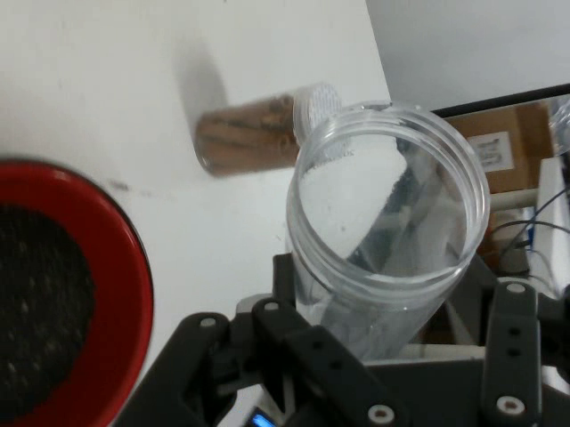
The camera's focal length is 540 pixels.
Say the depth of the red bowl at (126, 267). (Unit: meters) approximately 0.331 m
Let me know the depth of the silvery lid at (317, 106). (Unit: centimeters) approximately 41.6 cm
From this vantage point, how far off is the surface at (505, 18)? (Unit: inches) approximately 40.4 in
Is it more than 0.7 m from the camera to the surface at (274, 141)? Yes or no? no
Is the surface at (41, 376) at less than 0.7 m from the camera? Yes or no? yes
